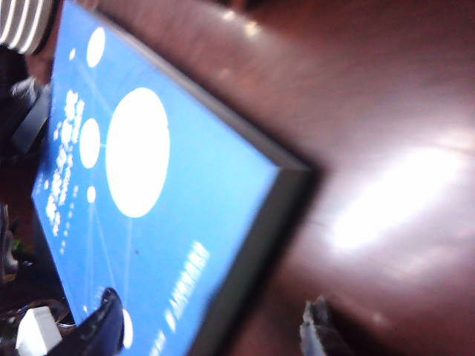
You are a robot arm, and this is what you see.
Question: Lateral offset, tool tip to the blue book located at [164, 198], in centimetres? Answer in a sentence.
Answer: The left/right gap between the gripper fingers and the blue book located at [164, 198] measures 2.2 centimetres to the left.

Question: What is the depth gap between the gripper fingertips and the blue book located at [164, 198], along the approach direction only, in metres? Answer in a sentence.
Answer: The along-axis distance from the fingertips to the blue book located at [164, 198] works out to 0.046 metres.

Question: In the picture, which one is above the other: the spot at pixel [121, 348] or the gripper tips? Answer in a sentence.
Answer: In the picture, the gripper tips are above the spot at pixel [121, 348].

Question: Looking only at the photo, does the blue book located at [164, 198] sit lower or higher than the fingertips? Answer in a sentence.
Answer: In the photo, the blue book located at [164, 198] appears higher than the fingertips.

